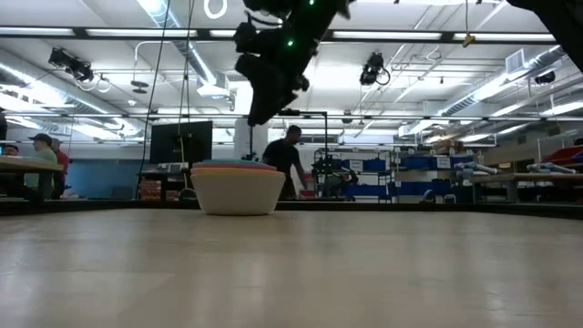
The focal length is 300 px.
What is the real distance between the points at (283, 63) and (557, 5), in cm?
36.0
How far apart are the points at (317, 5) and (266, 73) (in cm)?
12.3
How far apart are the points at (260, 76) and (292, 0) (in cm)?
14.6
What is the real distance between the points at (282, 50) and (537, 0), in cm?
34.8
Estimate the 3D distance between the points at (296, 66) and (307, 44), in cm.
3.4
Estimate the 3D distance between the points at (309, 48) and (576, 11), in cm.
33.7
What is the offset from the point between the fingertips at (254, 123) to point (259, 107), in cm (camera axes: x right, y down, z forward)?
1.2, -1.9, -4.0
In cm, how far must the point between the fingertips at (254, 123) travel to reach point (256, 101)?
4.9
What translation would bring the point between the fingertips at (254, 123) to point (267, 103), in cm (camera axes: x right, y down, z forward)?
2.5, -2.3, -4.9
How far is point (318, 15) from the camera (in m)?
0.402
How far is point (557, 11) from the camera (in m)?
0.385
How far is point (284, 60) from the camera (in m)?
0.423
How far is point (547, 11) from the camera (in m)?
0.397
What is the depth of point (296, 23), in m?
0.408
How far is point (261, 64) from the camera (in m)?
0.371
